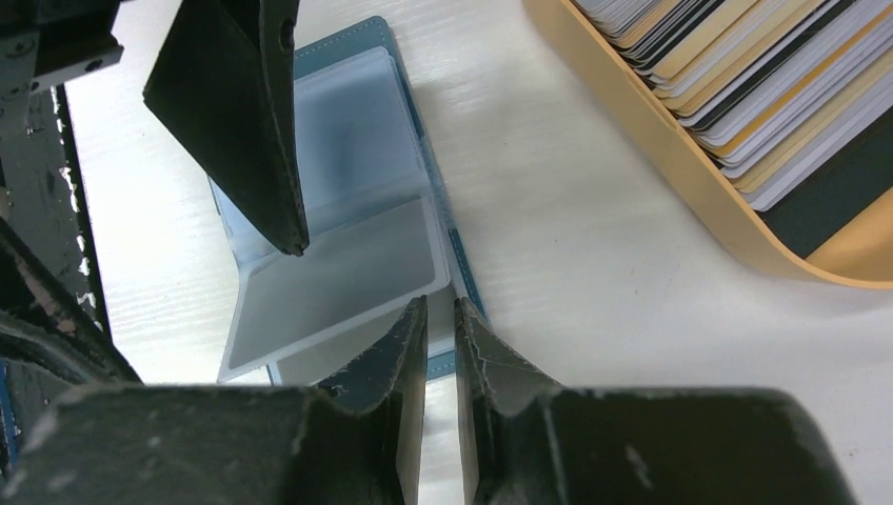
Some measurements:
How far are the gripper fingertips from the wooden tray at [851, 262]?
The gap is 15.3 cm.
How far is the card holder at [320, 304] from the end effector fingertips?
Around 4.8 cm, I'd say.
